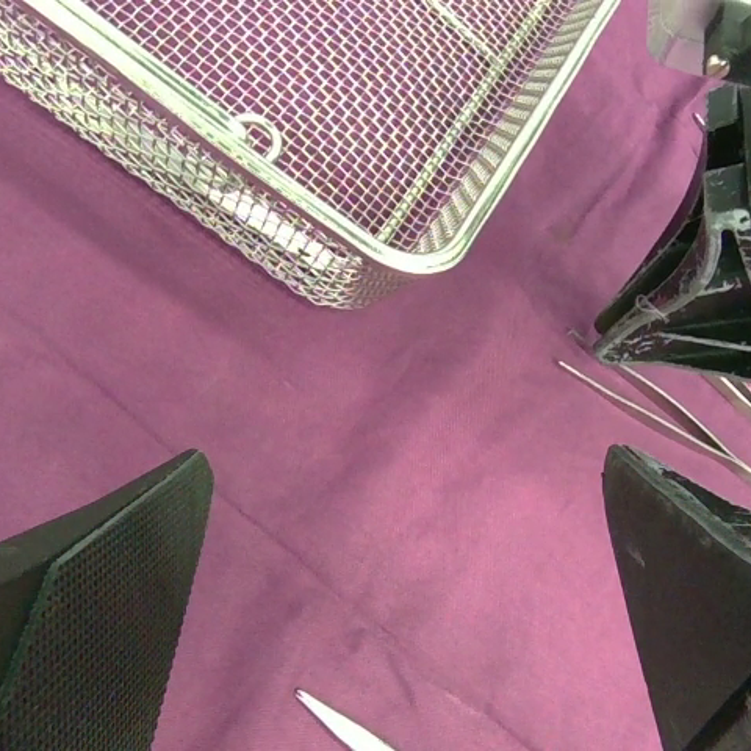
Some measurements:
In the left-right direction, the tweezers near (684, 429) are displaced from the claw by 13.5 cm to the right.
The forward offset of the tweezers near (684, 429) from the gripper's fingertips along the gripper's axis is 11.1 cm.
The remaining forward travel before the fingers are even with the cloth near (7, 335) is 7.0 cm.
To grasp the cloth, the jaws have to slide left.
